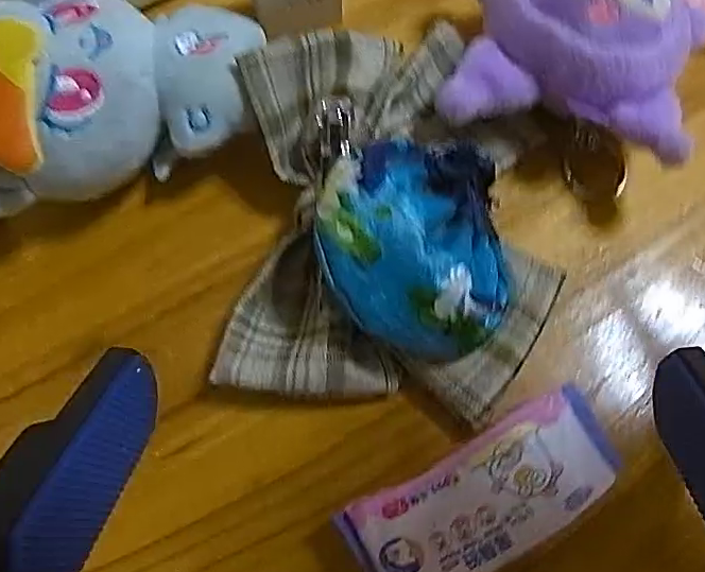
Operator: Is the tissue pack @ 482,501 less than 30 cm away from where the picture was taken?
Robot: yes
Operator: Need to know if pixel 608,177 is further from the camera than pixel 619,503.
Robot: yes
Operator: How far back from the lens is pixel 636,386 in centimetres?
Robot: 23.1
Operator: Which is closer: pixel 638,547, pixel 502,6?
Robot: pixel 638,547
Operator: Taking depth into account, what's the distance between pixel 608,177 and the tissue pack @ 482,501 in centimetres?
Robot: 15.1
